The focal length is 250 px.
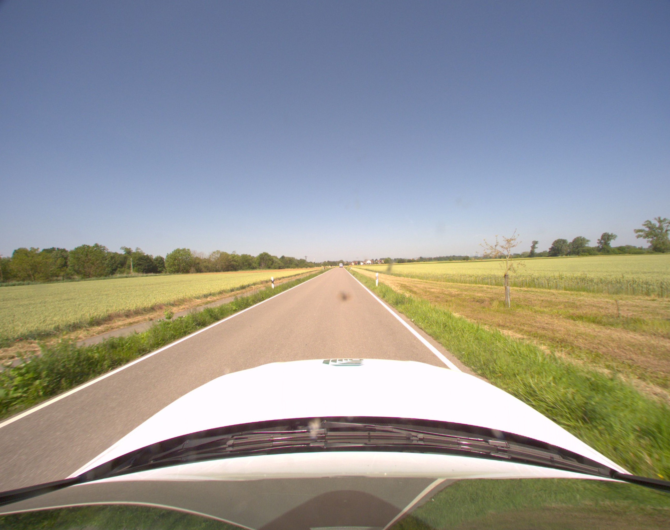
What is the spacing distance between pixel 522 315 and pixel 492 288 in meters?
9.02

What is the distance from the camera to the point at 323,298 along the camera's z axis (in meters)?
12.0

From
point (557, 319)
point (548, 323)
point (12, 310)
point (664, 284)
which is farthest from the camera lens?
point (12, 310)

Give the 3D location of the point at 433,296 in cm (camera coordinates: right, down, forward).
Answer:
(599, 208, 1605)

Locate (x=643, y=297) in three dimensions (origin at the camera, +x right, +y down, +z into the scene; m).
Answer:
(14.43, 1.60, 11.89)

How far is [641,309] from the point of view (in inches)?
365

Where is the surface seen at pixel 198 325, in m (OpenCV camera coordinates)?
(-4.05, 1.76, 7.21)

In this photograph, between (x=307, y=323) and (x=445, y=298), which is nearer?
(x=307, y=323)

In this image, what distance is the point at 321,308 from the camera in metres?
8.90

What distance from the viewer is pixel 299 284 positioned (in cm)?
2403

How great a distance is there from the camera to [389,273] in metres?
44.2

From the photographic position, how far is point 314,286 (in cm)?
1996

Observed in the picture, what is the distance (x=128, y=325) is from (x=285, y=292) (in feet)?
27.3

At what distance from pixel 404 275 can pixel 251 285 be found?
2009cm

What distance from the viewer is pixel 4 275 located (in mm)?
71651

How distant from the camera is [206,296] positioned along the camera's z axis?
17.5 meters

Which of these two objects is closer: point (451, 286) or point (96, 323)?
point (96, 323)

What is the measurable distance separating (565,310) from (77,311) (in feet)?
68.6

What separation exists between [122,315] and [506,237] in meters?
17.2

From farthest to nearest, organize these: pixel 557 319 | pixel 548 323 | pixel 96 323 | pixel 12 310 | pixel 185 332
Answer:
pixel 12 310, pixel 96 323, pixel 557 319, pixel 548 323, pixel 185 332

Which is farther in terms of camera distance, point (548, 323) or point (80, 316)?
point (80, 316)

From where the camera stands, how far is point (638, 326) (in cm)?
698

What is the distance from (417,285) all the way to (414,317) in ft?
53.0
